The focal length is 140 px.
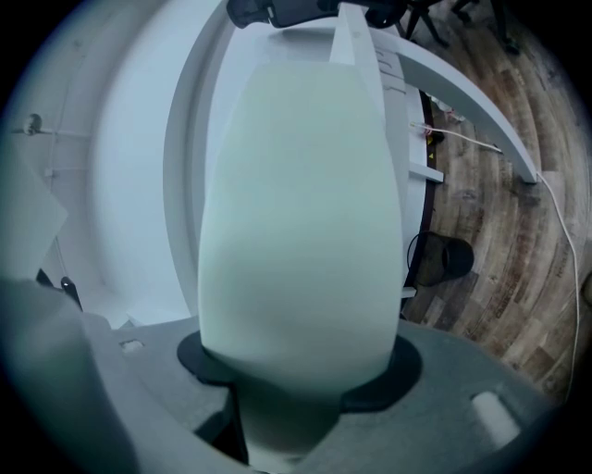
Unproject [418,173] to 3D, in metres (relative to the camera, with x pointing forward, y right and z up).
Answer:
(0.568, 0.656, 0.345)

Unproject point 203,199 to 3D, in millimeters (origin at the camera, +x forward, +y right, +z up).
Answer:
(702, -532, 220)

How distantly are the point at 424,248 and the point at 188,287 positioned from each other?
1465 millimetres

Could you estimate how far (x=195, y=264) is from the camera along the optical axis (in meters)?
0.816

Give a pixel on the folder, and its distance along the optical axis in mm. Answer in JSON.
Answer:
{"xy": [296, 205], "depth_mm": 55}

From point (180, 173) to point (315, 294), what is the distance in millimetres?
984

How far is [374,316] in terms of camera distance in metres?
0.053

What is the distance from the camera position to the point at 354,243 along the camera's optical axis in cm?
5.4

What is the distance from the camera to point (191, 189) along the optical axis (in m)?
0.688

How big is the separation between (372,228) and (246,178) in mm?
58

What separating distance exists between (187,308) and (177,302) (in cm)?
8.7

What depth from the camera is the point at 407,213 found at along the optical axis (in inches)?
24.69

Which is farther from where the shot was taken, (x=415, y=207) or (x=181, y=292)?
(x=181, y=292)

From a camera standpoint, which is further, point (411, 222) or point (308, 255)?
point (411, 222)

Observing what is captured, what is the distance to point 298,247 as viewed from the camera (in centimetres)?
5.4

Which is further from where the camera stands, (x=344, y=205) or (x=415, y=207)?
(x=415, y=207)

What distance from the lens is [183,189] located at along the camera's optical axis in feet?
2.238

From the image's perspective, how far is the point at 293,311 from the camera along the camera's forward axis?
0.174 feet
